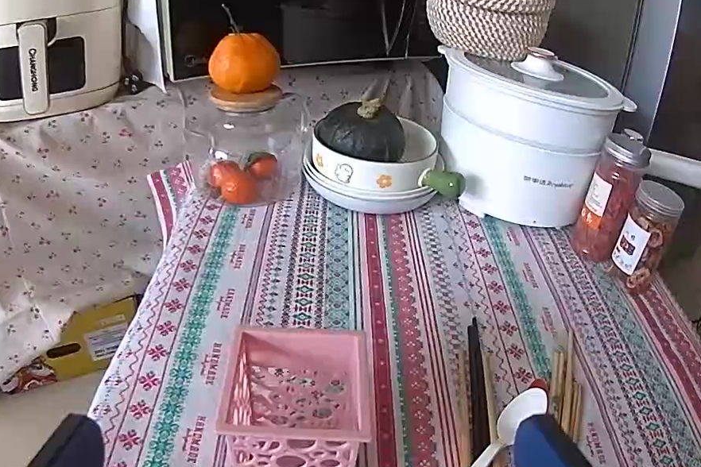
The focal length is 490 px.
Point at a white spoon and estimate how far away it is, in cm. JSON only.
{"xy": [528, 399], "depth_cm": 34.3}
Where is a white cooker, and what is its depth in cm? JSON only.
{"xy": [524, 127], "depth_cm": 46.6}
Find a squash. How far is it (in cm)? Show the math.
Location: (365, 131)
Opposite edges: (315, 129), (403, 129)
Size in pixels = 403 - 315 = 88 px
True size: about 10.0 cm
Distance from the camera = focal length * true size / size in pixels = 490 * 10.0 / 88 = 55.7 cm
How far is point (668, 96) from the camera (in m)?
0.560
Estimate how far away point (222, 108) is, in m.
0.516
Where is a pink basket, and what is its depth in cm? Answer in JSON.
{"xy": [295, 414], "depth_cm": 32.4}
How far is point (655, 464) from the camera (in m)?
0.300
